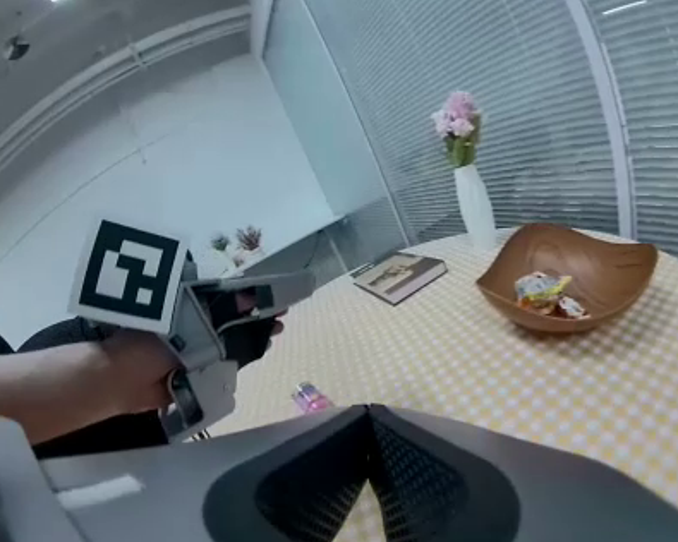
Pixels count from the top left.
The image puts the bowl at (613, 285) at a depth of 0.24 m.
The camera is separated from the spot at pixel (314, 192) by 2.29 m.
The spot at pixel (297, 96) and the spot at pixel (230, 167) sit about 0.83 m from each other.
